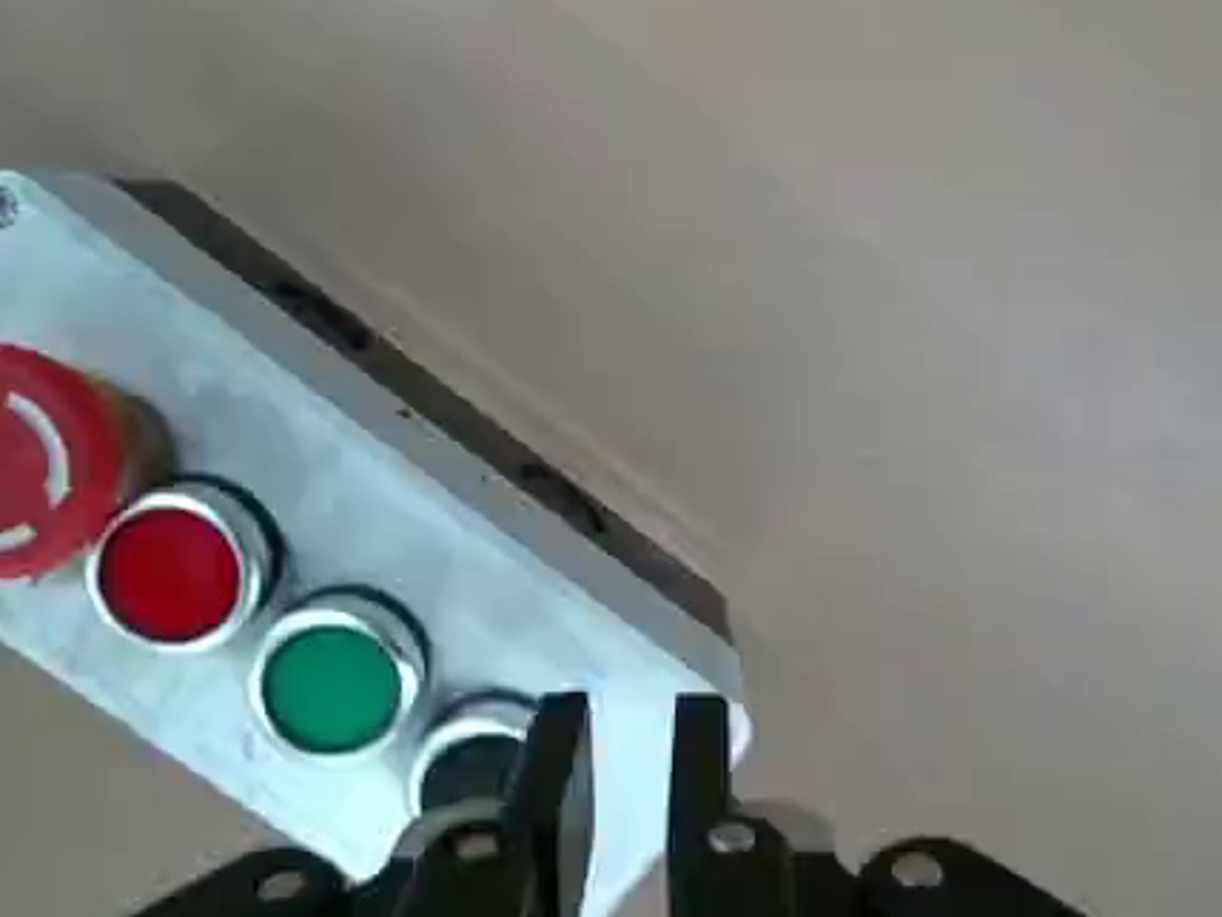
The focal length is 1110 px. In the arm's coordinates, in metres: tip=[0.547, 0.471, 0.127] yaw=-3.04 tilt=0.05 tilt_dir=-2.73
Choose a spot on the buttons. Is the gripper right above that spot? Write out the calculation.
Buttons: pixel (172, 576)
Where the gripper would land: (643, 621)
Gap right in the picture ≈ -0.079 m
Gap up in the picture ≈ 0.015 m
Picture right, in the arm's axes = (cos(yaw), sin(yaw)) = (cos(-3.04), sin(-3.04)) = (-0.995, -0.101)
Picture up, in the arm's axes = (-sin(yaw), cos(yaw)) = (0.101, -0.995)
Move = gap right * picture right + gap up * picture up = -0.079 * (-0.995, -0.101) + 0.015 * (0.101, -0.995) = (0.080, -0.007) m
Target = tip + move = (0.547, 0.471) + (0.080, -0.007) = (0.627, 0.464) m
Length of the move = sqrt(0.080^2 + (-0.007)^2) = 0.080 m
Lined up (within 0.02 m)? 0.080 >= 0.02, so no
